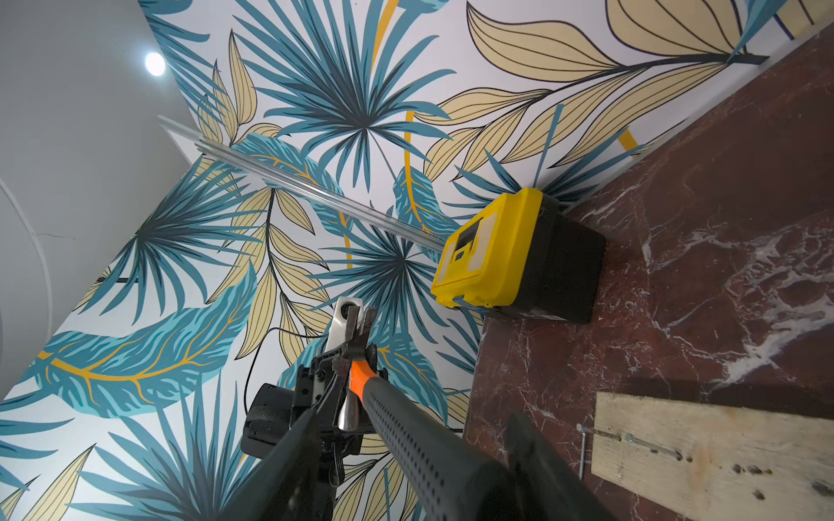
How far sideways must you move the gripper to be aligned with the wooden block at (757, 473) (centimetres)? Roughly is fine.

It's 24 cm to the right.

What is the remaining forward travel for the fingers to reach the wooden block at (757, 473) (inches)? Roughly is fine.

The wooden block at (757, 473) is 2 in ahead.

